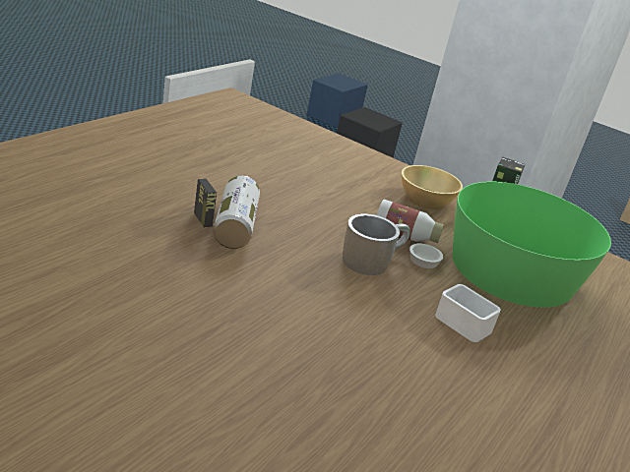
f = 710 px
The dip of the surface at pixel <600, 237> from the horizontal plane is 81 deg.
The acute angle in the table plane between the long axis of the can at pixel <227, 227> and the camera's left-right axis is 89 deg.
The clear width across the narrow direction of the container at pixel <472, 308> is 40 millimetres.
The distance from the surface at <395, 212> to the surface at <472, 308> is 210 millimetres.
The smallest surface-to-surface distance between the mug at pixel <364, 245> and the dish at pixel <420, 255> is 11 millimetres.
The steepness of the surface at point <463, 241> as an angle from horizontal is 78 deg.
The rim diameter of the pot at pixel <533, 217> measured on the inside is 222 millimetres.
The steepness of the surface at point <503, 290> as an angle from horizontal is 77 deg.
